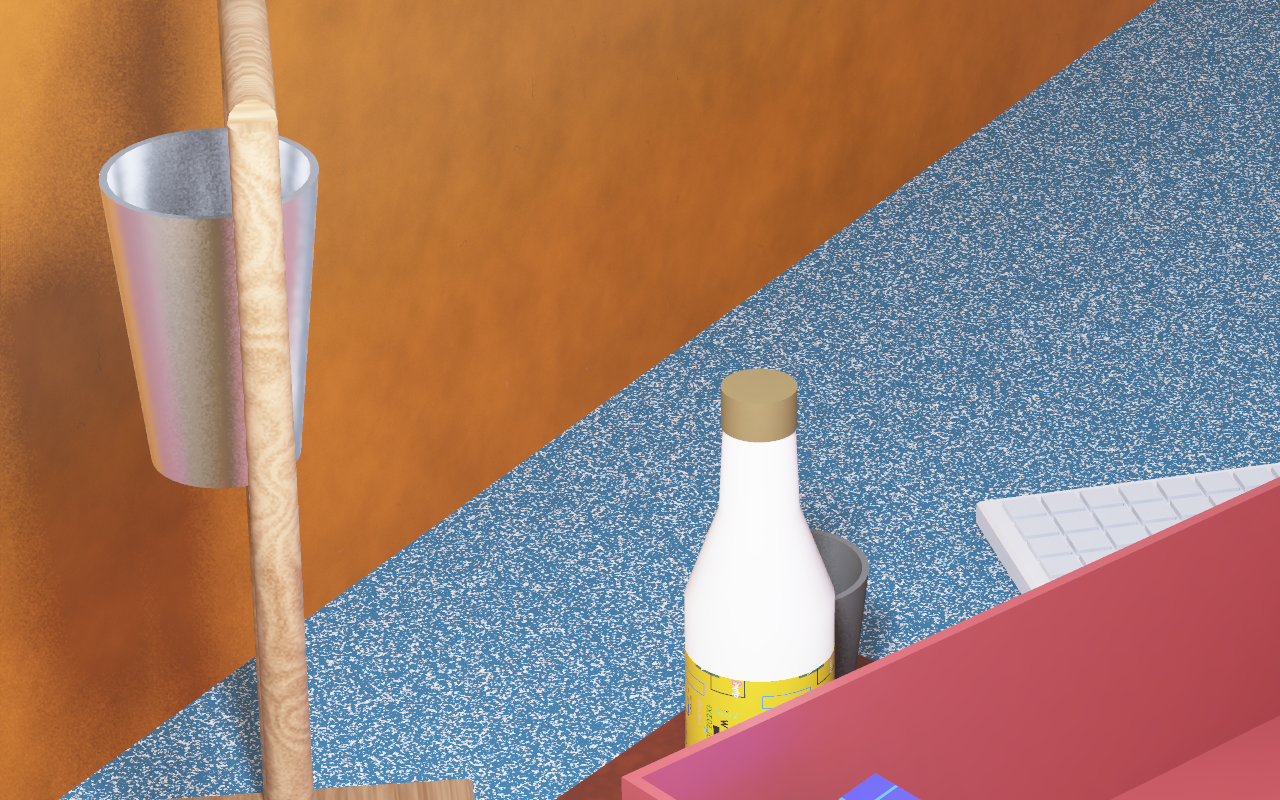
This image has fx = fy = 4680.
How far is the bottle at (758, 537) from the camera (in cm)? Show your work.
Real span ~ 13.8 cm
Edge pixels: (757, 369), (760, 713)
Span in the image = sqrt((760 - 757)**2 + (713 - 369)**2) = 344 px
Distance = focal length * real span / span in the image = 4680 * 13.8 / 344 = 187.7 cm
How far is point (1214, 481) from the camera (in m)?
2.198
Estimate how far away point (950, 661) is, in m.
1.875
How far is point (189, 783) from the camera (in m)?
2.005
